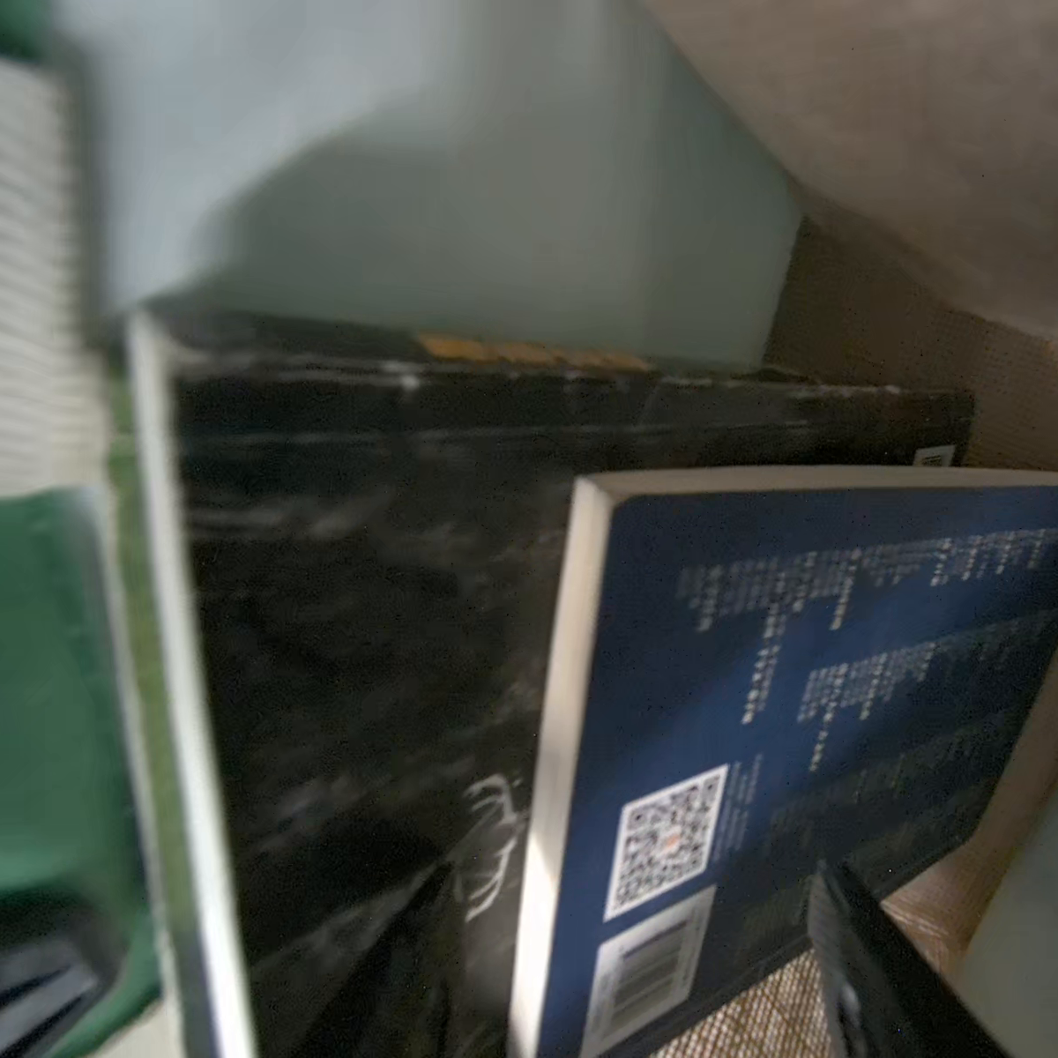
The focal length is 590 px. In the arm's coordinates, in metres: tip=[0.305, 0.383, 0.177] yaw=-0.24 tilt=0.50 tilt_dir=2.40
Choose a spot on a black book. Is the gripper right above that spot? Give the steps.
Black book: at (361, 465)
Where the gripper would land: (646, 843)
Offset right in the image ≈ -0.019 m
Offset up in the image ≈ 0.063 m
Image right, in the arm's axes = (cos(yaw), sin(yaw)) = (cos(-0.24), sin(-0.24)) = (0.971, -0.238)
Image up, in the arm's axes = (-sin(yaw), cos(yaw)) = (0.238, 0.971)
Move = offset right × image right + offset up × image up = -0.019 × (0.971, -0.238) + 0.063 × (0.238, 0.971) = (-0.003, 0.066) m
Goal = tip + move = (0.305, 0.383) + (-0.003, 0.066) = (0.302, 0.449) m
Length of the move = √((-0.003)² + 0.066²) = 0.066 m
Lined up (within 0.02 m)? 0.066 ≥ 0.02, so no
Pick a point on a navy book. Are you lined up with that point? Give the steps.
Navy book: at (807, 633)
Where the gripper would land: (646, 843)
Offset right in the image ≈ 0.021 m
Offset up in the image ≈ 0.030 m
Image right, in the arm's axes = (cos(yaw), sin(yaw)) = (cos(-0.24), sin(-0.24)) = (0.971, -0.238)
Image up, in the arm's axes = (-sin(yaw), cos(yaw)) = (0.238, 0.971)
Move = offset right × image right + offset up × image up = 0.021 × (0.971, -0.238) + 0.030 × (0.238, 0.971) = (0.028, 0.024) m
Goal = tip + move = (0.305, 0.383) + (0.028, 0.024) = (0.333, 0.407) m
Length of the move = √(0.028² + 0.024²) = 0.037 m
Lined up (within 0.02 m)? 0.037 ≥ 0.02, so no
